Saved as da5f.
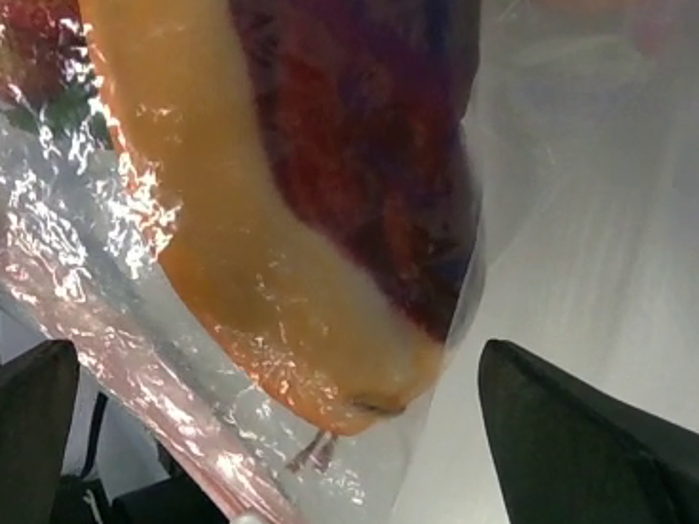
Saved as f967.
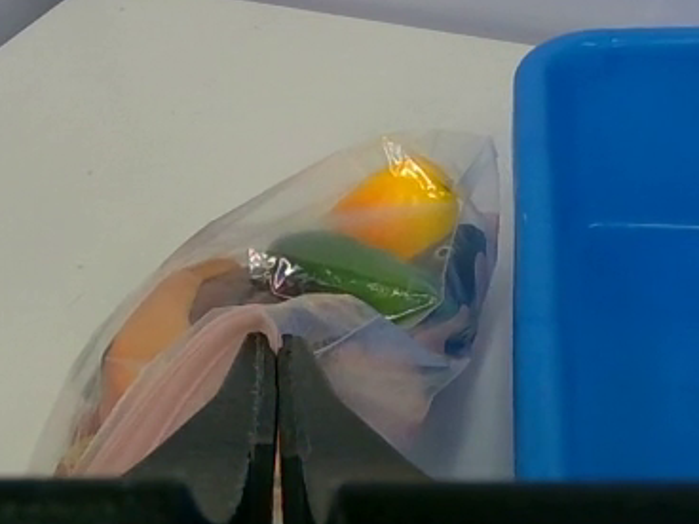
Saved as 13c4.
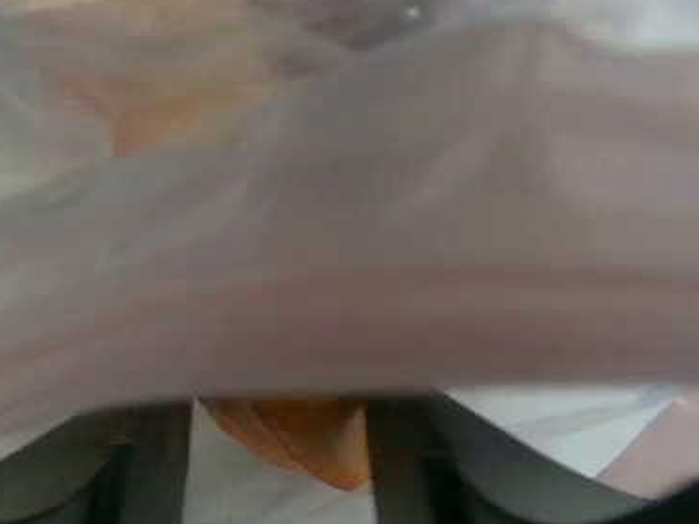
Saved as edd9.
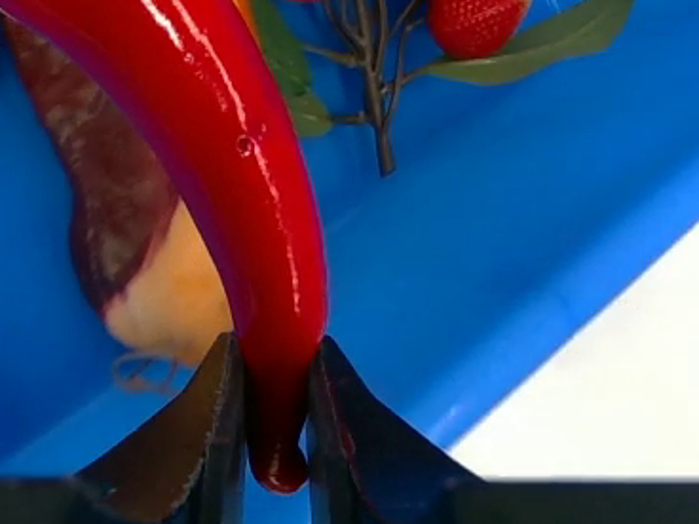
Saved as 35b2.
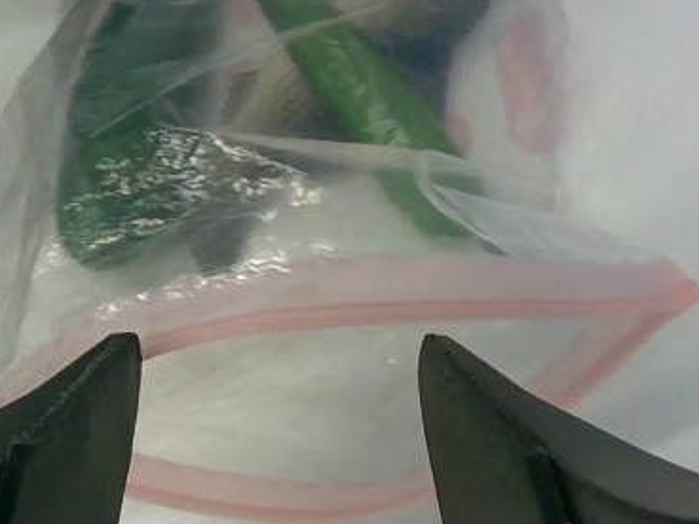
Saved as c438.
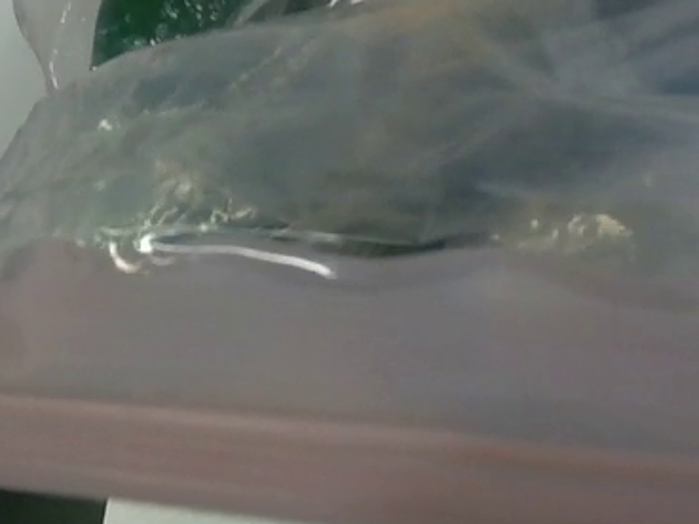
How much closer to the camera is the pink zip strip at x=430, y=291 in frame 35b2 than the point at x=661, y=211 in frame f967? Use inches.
9.3 in
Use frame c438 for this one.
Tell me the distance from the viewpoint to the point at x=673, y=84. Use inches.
5.7 in
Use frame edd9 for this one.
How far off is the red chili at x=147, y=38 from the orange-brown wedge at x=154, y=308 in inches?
6.6 in
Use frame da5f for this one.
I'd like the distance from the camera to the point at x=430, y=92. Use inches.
5.7 in
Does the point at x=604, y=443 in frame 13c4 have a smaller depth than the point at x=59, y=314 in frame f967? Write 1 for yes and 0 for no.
1
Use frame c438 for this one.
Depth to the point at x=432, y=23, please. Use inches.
6.2 in
